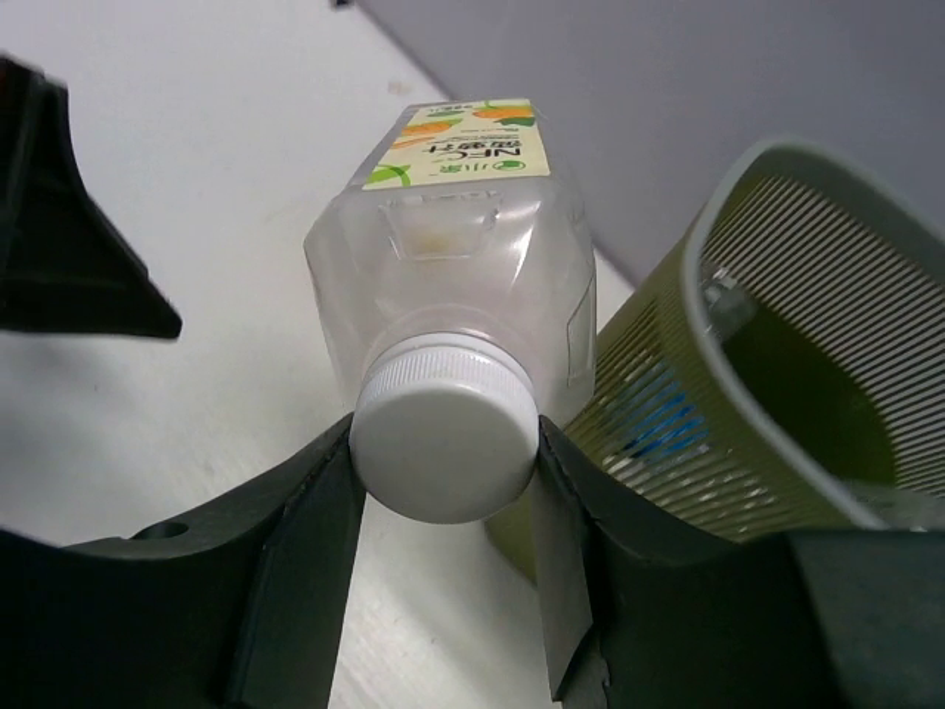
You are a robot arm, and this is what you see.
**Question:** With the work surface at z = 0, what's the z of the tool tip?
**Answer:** 32.1 centimeters.

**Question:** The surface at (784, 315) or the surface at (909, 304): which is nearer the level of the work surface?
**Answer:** The surface at (784, 315).

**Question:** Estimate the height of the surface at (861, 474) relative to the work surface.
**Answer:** 17.2 centimeters.

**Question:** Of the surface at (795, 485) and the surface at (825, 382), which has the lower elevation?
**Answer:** The surface at (825, 382).

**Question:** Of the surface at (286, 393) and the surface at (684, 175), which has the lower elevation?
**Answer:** The surface at (286, 393).

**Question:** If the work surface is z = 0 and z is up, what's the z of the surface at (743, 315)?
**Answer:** 18.7 centimeters.

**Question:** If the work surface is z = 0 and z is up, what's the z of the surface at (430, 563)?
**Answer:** 0.0 centimeters.

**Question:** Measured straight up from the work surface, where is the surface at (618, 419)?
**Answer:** 21.8 centimeters.

